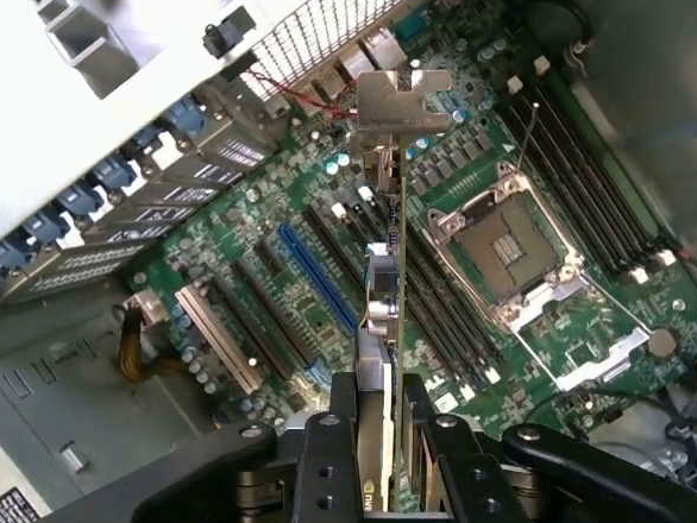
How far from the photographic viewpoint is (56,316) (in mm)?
259

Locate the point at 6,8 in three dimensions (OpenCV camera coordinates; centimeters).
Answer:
(-24.2, -17.9, 32.2)

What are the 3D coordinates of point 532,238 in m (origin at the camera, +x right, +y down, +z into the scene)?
(0.123, -0.016, 0.315)

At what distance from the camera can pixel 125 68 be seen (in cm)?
32.0

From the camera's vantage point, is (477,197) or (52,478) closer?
(52,478)

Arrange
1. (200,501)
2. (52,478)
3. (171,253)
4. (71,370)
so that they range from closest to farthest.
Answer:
(200,501) → (52,478) → (71,370) → (171,253)

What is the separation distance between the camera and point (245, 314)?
32.3 centimetres

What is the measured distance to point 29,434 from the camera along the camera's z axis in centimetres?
20.3

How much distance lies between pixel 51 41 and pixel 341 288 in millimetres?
242

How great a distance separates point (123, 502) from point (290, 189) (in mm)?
258

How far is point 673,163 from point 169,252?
31.9 cm

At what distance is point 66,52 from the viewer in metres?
0.287

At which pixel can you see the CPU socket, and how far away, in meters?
(503,247), 0.316 meters

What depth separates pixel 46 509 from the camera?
191 millimetres

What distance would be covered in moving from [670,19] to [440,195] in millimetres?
150

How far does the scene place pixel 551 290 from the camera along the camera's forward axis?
31.2cm

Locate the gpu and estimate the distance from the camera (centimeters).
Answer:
(384,289), 15.0 centimeters

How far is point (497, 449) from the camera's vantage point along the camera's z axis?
10.7 cm

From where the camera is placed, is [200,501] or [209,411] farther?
[209,411]
